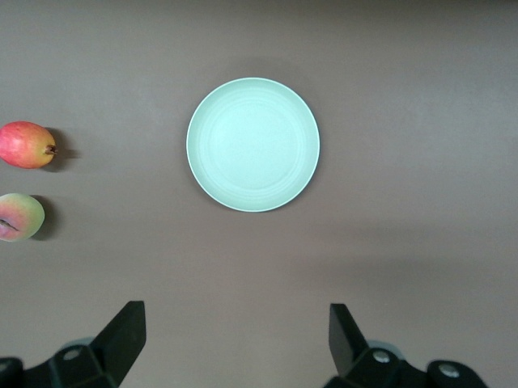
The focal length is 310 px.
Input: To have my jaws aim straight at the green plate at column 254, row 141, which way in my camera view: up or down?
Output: up
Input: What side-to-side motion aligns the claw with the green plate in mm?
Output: right by 3 mm
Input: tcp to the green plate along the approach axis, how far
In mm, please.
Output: 401 mm
